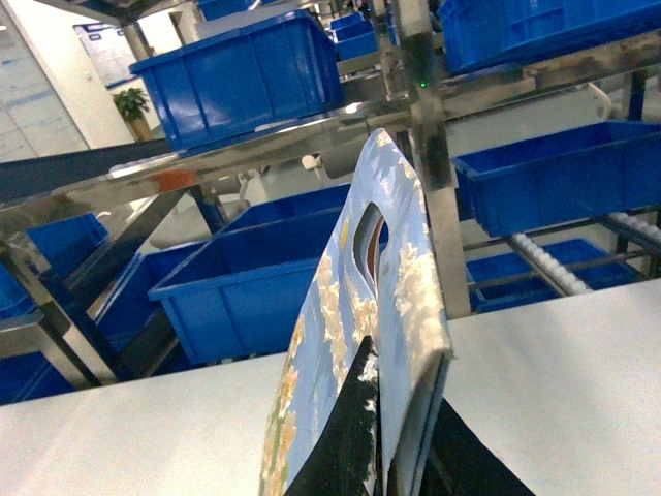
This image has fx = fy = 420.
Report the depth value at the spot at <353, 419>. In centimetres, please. About 7.1 cm from the camera.
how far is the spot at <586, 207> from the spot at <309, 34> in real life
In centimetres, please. About 75.4 cm.
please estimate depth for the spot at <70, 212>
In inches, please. Depth: 23.7 in.
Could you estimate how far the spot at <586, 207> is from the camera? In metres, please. Roughly 1.006 m.
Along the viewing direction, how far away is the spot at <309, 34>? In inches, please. 29.5 in, roughly.
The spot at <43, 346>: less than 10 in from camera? No.
